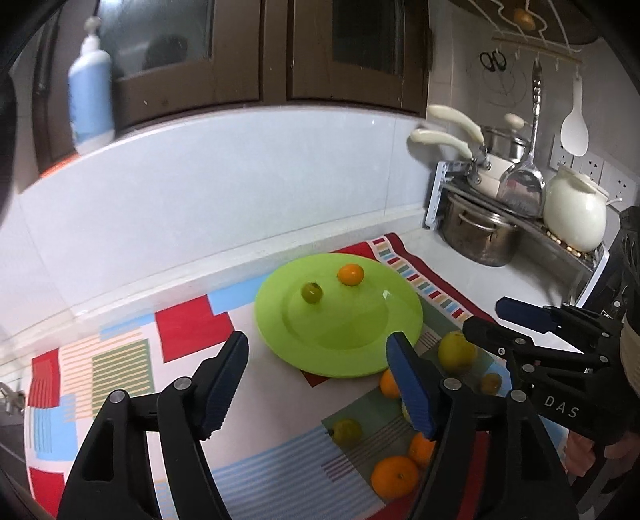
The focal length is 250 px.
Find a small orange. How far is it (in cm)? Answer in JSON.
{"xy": [350, 273], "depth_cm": 35.2}
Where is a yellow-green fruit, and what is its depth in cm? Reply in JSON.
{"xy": [456, 354], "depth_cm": 22.8}
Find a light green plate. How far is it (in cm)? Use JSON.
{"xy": [339, 336], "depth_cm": 29.3}
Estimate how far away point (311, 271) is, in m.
0.38
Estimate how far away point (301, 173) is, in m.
0.34
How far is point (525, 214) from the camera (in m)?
0.32
